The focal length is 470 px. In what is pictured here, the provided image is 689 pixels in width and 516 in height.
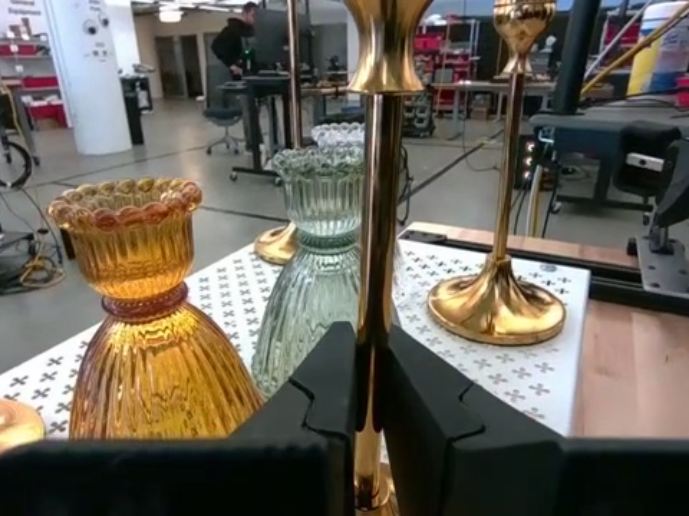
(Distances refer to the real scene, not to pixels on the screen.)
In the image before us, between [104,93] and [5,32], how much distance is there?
1414 millimetres

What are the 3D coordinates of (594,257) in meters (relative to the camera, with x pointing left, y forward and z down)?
(-0.330, 0.627, -0.001)

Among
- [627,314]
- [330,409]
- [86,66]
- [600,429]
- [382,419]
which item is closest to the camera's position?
[330,409]

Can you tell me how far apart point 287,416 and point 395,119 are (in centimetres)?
5.1

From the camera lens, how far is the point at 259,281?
281mm

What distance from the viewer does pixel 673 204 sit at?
371 mm

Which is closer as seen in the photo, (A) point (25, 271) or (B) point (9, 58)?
(A) point (25, 271)

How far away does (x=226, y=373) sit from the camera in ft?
0.468

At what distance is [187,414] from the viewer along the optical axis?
131mm

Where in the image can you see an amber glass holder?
(148, 344)

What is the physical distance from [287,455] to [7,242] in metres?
3.114

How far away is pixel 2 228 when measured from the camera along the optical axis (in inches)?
116.11

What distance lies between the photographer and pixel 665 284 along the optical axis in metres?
0.524

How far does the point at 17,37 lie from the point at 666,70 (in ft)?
17.670

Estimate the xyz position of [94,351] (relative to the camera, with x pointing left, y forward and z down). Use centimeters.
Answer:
(7.2, 13.0, 2.7)

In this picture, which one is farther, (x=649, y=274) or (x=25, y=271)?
(x=25, y=271)

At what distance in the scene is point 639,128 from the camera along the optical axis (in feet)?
1.355

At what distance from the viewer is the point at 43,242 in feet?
9.246
